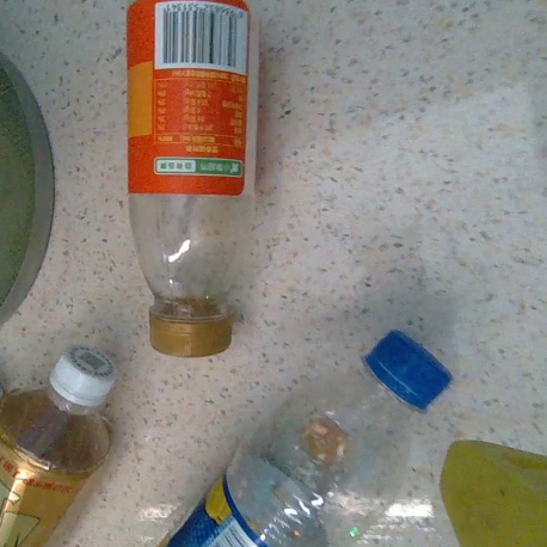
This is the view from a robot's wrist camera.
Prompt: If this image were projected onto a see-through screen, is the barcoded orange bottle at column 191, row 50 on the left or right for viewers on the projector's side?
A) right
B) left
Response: B

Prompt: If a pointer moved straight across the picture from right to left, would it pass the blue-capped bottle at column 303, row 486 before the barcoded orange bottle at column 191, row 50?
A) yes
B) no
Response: A

